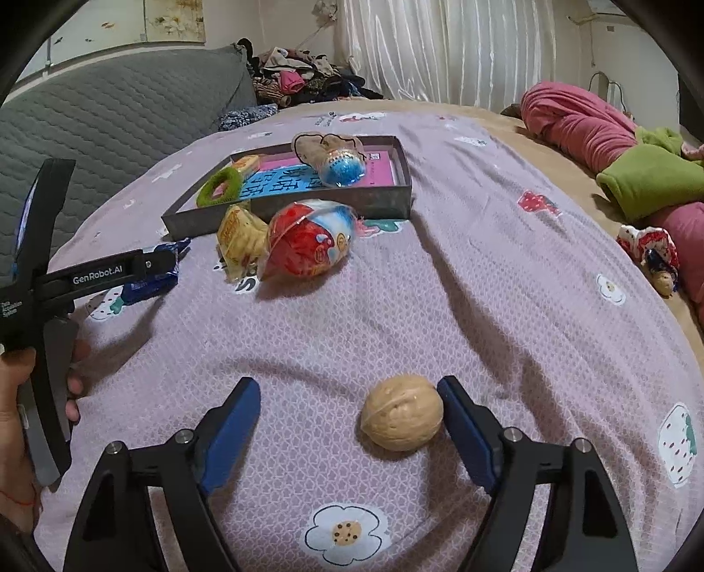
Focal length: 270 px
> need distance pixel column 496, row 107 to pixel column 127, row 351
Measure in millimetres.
That's roughly 3066mm.
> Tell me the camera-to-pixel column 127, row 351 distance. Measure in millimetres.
Roughly 154mm.
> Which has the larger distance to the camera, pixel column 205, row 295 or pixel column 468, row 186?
That's pixel column 468, row 186.
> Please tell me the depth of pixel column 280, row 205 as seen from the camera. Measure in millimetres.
Estimated at 258mm.
